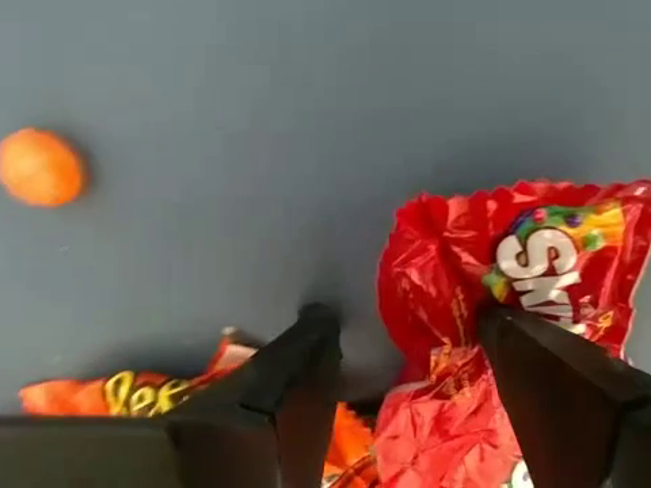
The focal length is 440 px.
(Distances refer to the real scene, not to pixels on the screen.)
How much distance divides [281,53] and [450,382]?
74mm

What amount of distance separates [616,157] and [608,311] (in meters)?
0.030

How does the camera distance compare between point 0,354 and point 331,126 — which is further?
point 0,354

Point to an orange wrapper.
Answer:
(179,395)

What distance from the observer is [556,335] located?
0.077 meters

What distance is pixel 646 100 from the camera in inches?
2.88

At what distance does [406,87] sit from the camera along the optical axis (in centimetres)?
7.5

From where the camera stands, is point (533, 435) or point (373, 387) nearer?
point (533, 435)

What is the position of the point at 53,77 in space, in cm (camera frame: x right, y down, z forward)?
(-4.5, -2.8, 7.8)

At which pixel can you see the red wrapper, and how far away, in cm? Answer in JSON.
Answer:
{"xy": [530, 298], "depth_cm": 8.4}

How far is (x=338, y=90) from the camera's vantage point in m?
0.076

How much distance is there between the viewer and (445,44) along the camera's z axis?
71 mm

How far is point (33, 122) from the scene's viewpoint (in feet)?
0.271

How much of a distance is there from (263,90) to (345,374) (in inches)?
2.80

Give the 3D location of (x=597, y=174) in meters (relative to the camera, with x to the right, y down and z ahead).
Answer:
(0.053, -0.014, 0.081)

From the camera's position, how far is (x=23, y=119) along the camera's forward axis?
8.2 centimetres

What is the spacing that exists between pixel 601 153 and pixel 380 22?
4.8 centimetres

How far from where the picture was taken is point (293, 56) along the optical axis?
2.91 inches

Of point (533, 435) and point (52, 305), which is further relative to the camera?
point (52, 305)
